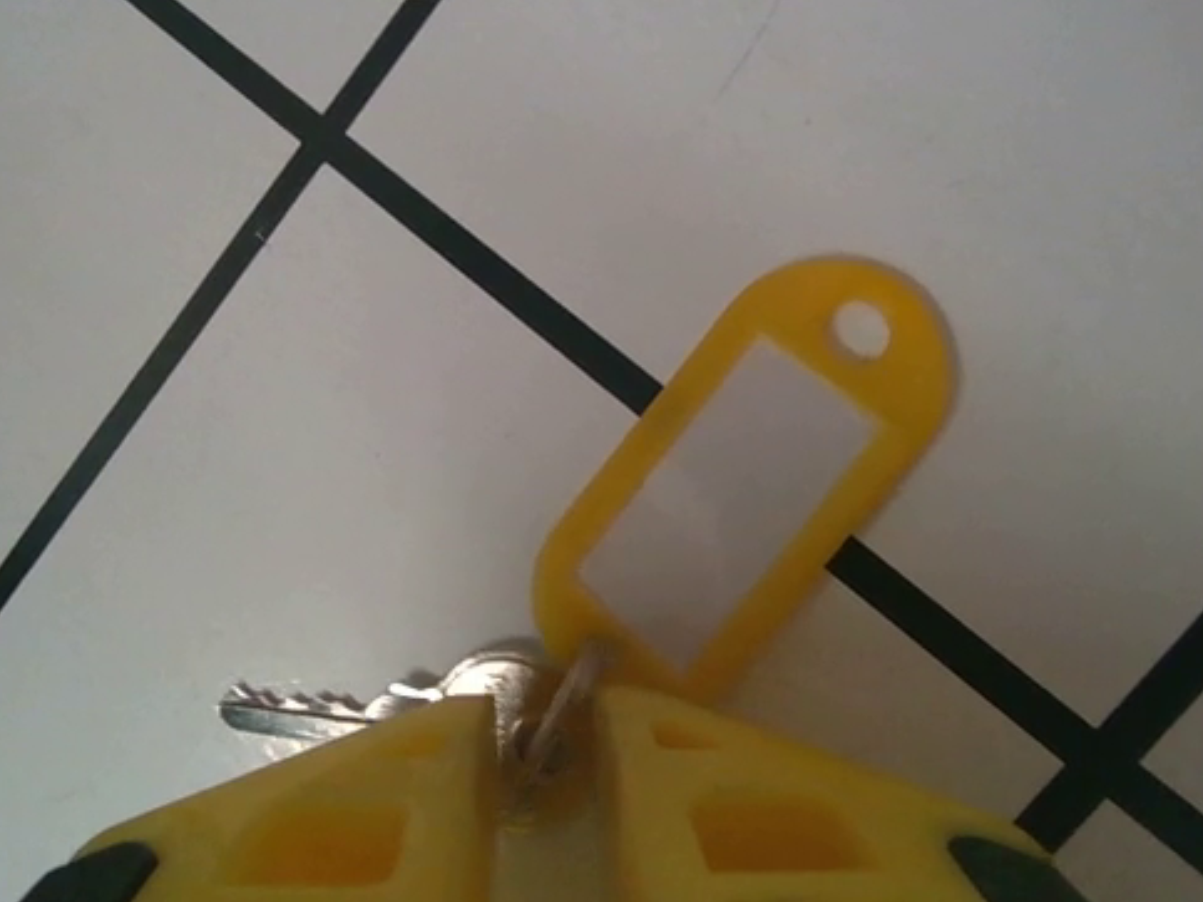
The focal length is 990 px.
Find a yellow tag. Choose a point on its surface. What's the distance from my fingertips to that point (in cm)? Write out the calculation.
Where the fingertips would meet: pixel (545, 742), depth ≈ 9.3 cm
Yellow tag: pixel (749, 483), depth ≈ 9.5 cm
Forward = object depth - fingertip depth = 9.5 - 9.3 = 0.2 cm
Right of the fingertips ≈ 2.0 cm
Down from the fingertips ≈ -2.4 cm
Straight-line distance = √(forward² + right² + down²) = √(0.2² + 2.0² + (-2.4)²) = 3.1 cm
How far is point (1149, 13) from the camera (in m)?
0.088
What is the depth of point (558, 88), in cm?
10.5
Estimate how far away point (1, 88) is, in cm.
12.9
